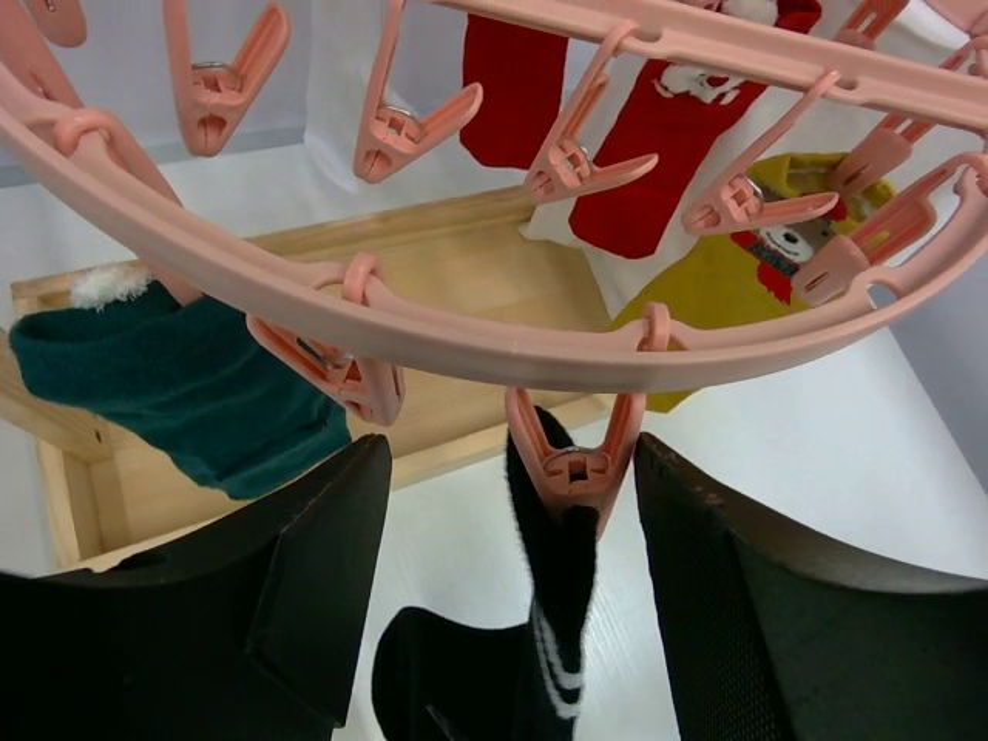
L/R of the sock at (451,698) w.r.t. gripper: left
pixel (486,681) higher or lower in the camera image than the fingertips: lower
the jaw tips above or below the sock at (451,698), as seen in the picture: above
